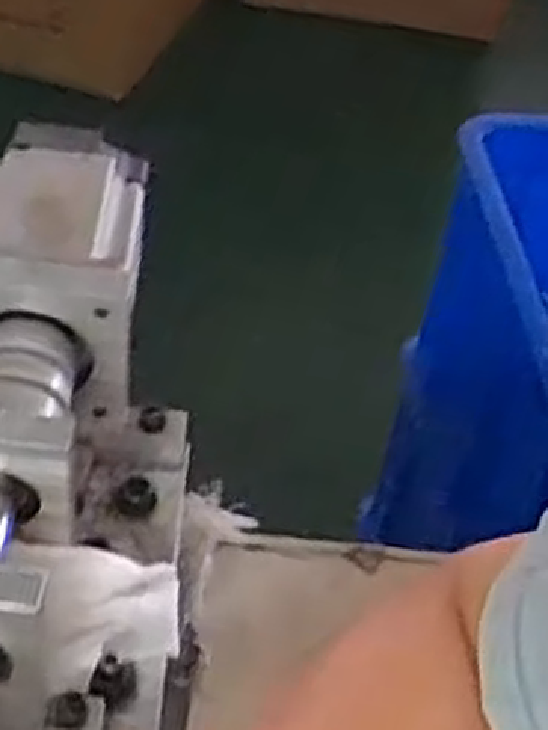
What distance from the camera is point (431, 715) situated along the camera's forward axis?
39.4cm

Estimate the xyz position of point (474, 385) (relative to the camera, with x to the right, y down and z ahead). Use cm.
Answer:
(16.1, 1.5, 98.2)

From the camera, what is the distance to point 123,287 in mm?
489

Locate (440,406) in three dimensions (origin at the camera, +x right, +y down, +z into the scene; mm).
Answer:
(134, 33, 989)

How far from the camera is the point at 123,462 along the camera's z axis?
1.816ft

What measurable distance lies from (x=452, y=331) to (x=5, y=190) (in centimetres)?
52.2

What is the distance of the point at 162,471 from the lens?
0.555 metres

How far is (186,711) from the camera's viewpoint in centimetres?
55.1

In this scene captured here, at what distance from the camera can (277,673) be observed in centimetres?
57.8

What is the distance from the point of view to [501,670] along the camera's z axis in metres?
0.362

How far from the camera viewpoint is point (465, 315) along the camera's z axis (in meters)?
0.963

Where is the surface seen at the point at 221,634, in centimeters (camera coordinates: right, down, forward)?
(-2.6, 12.9, 58.2)

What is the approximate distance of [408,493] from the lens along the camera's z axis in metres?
1.006

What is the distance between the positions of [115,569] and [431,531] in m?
0.569
